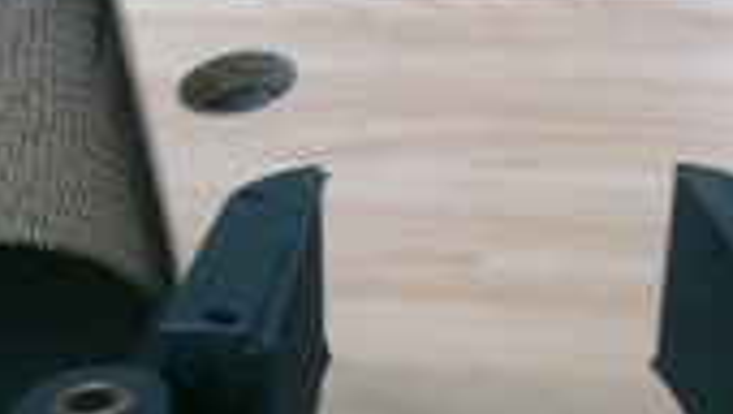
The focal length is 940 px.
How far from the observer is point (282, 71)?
15.75 inches

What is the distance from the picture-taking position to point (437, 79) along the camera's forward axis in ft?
1.246

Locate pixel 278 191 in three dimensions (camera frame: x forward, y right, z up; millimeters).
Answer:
(108, -10, 2)

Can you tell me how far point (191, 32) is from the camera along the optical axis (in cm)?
43.5

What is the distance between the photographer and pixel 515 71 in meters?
0.379

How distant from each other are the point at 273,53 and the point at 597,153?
155 millimetres

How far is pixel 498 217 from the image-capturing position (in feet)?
1.015

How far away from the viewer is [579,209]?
12.14 inches

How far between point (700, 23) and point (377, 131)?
0.495ft

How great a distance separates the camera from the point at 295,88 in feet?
1.268

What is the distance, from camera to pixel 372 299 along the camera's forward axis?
0.941ft

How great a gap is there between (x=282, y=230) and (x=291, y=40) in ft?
1.101

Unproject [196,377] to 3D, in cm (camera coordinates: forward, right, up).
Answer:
(7.7, -1.4, -1.4)

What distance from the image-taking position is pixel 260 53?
0.413m

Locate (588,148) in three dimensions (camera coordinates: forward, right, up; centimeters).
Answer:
(33.3, 8.0, 2.1)
